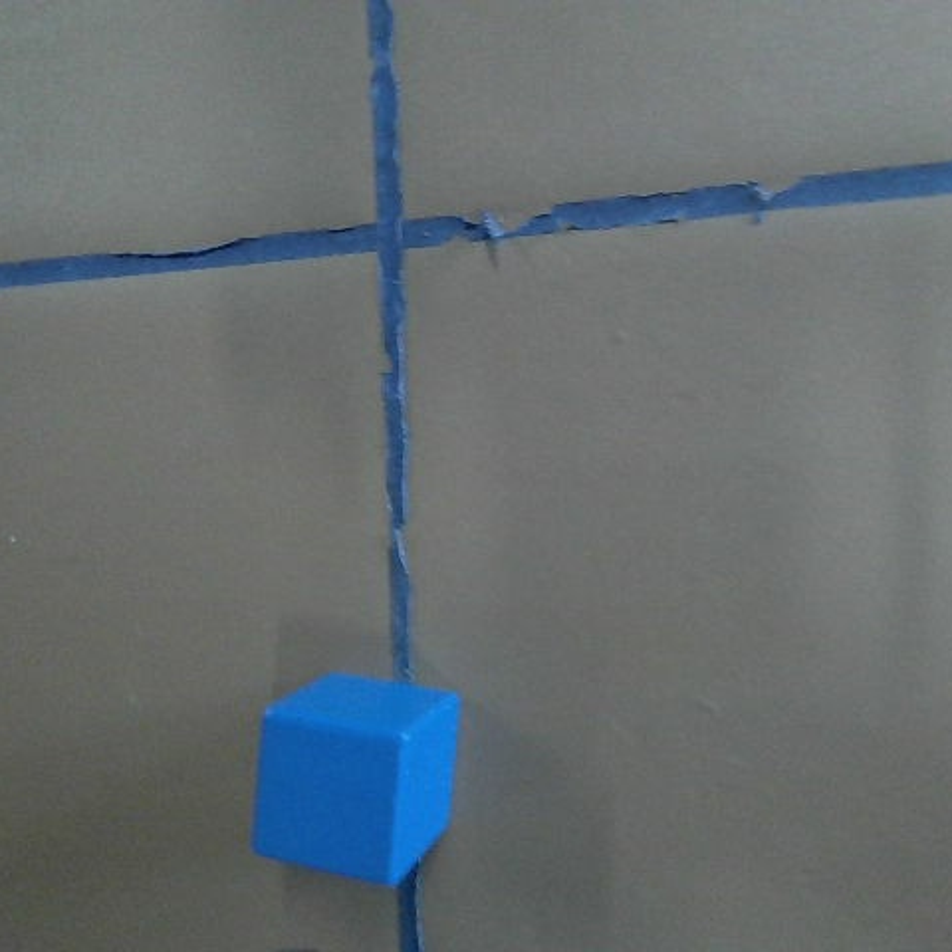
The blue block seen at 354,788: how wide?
6.7 centimetres

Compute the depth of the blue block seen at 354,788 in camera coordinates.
28.1 centimetres

